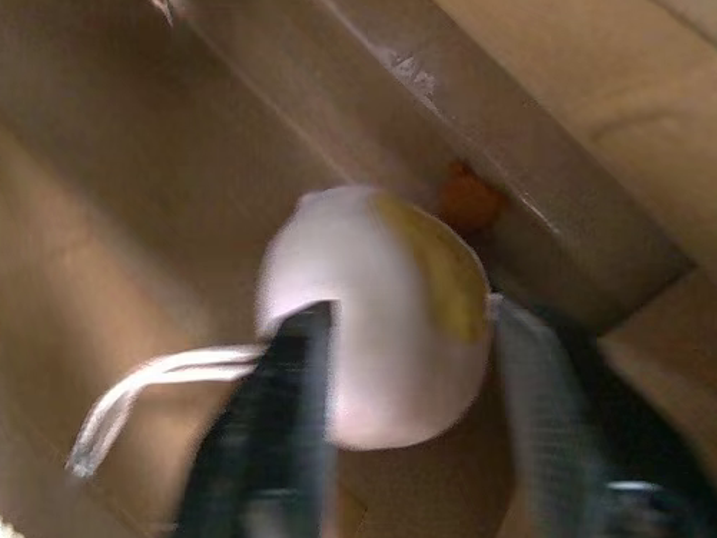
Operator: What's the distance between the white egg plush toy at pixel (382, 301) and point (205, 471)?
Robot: Taking depth into account, the white egg plush toy at pixel (382, 301) and point (205, 471) are 7.0 cm apart.
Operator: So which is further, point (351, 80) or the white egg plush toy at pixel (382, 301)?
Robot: Of point (351, 80) and the white egg plush toy at pixel (382, 301), the one sitting further away is point (351, 80).
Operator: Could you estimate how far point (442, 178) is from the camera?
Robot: Along the camera's viewing axis, point (442, 178) is 22.8 cm out.
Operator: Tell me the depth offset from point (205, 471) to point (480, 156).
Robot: Point (480, 156) sits deeper in the scene than point (205, 471), by 15.9 cm.
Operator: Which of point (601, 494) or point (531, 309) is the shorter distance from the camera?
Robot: Of point (601, 494) and point (531, 309), nearest the camera position is point (601, 494).
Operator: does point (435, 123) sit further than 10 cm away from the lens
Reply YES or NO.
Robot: YES
